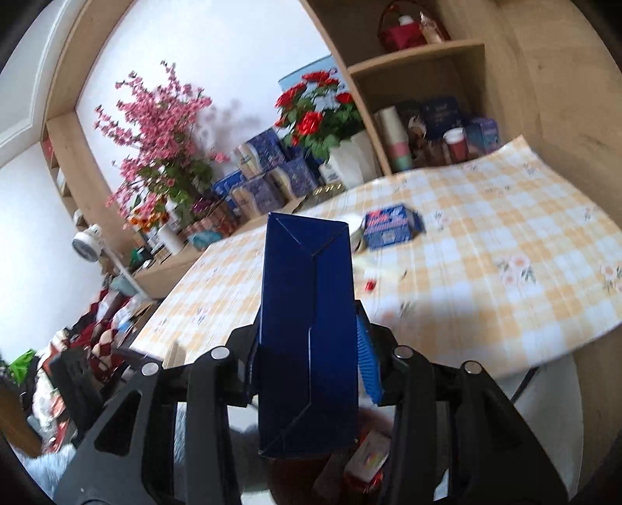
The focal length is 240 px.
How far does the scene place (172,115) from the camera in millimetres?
797

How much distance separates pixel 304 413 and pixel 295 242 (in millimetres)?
74

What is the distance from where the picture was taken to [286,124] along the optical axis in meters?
0.639

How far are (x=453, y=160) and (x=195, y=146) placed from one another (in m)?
1.267

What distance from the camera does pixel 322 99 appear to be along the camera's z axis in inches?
26.55

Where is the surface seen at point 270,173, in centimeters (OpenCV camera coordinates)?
(-17.4, -31.8, 96.9)

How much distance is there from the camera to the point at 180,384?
6.3 centimetres

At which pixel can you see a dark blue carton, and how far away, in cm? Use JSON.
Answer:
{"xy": [306, 333], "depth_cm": 9.2}

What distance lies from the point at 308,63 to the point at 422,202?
75.6cm

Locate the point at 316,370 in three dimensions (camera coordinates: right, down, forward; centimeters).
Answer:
(0.2, 4.7, 8.5)

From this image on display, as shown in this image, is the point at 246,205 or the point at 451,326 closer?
the point at 451,326

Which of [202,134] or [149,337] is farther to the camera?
[202,134]

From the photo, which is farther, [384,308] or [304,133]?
[304,133]

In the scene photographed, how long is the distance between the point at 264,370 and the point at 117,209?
235.5 cm

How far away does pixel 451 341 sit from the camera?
0.731 ft

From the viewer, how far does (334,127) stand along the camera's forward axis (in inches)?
23.57

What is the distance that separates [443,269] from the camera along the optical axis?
31.5cm

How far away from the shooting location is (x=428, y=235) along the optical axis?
0.393m
